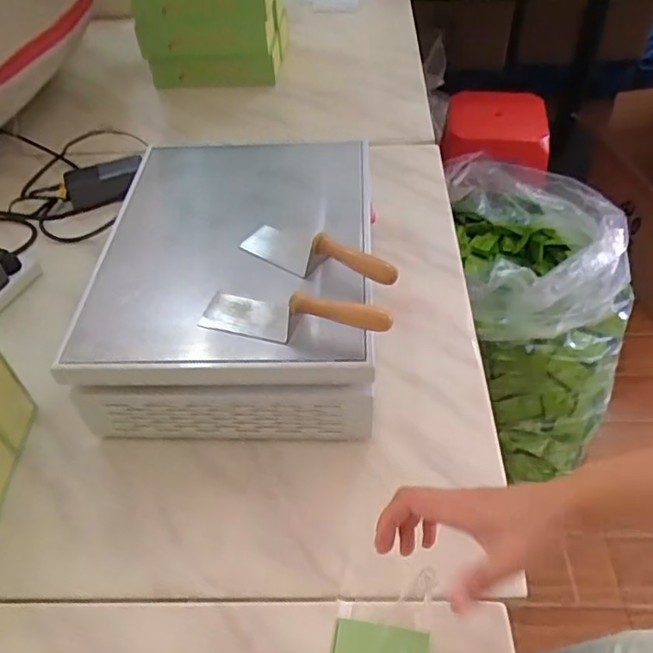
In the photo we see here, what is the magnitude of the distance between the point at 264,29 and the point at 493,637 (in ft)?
3.511

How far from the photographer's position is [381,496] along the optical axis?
621mm

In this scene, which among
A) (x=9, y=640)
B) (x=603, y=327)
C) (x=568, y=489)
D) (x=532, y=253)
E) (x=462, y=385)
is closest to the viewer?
(x=568, y=489)

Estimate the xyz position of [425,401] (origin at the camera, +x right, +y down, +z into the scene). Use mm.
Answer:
(116, 89, 697)

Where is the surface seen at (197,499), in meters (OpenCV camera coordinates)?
(-0.134, 0.180, 0.616)

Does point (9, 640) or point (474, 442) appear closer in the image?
point (9, 640)

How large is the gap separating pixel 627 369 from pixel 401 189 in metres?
1.005

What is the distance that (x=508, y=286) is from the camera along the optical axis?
47.31 inches

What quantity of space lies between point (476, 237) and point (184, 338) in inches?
42.10

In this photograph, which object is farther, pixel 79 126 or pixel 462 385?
pixel 79 126

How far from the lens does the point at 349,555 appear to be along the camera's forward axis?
1.882 feet

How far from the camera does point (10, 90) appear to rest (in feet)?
3.430

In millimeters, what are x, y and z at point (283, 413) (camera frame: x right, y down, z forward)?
(-44, 90, 611)

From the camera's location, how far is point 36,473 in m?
0.652

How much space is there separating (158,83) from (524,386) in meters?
1.000

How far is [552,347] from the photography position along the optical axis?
1.239 meters

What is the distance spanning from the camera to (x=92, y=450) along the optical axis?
66.1 cm

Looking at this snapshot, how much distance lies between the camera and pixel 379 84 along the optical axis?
1.212 metres

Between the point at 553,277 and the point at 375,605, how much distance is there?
0.834m

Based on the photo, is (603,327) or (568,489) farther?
(603,327)

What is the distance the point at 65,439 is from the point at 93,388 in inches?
4.99

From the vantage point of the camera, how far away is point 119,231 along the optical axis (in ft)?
2.239

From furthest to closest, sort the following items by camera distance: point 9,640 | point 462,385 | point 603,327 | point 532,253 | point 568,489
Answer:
point 532,253, point 603,327, point 462,385, point 9,640, point 568,489
